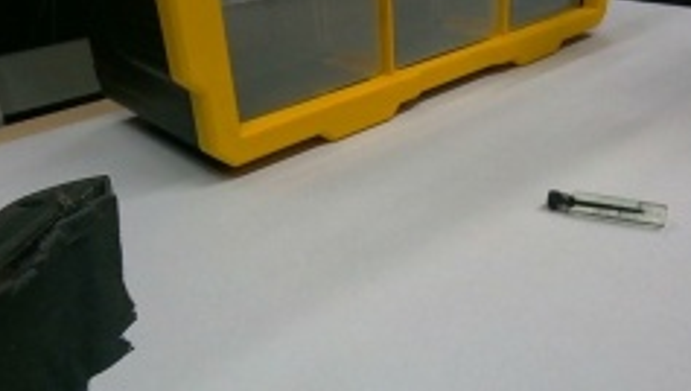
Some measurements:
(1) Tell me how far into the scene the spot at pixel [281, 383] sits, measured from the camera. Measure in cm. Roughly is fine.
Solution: Around 21cm.
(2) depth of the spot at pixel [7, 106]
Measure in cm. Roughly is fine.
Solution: It's roughly 138cm from the lens.
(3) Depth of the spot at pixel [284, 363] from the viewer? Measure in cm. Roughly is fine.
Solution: Roughly 22cm.
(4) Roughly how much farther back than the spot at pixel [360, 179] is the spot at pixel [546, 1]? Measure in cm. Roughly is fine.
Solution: The spot at pixel [546, 1] is farther by 17cm.
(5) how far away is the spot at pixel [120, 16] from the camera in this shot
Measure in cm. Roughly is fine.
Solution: The depth is 36cm.
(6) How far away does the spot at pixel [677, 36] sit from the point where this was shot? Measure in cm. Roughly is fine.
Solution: 53cm, roughly.
